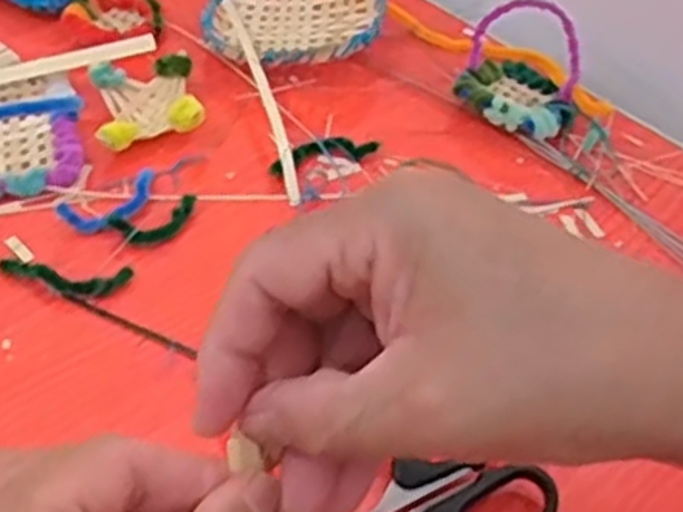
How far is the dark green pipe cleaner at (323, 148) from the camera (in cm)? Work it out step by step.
Edges: (270, 165), (380, 144)
True size ≈ 5.9 cm
Size in the image = √((380 - 270)² + (165 - 144)²) = 112 px
Focal length ≈ 970 px
Depth = focal length × true size / size in the image = 970 × 5.9 / 112 = 51.1 cm
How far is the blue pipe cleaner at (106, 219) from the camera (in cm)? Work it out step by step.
Edges: (56, 213), (155, 174)
True size ≈ 5.2 cm
Size in the image = √((155 - 56)² + (213 - 174)²) = 106 px
Depth = focal length × true size / size in the image = 970 × 5.2 / 106 = 47.6 cm
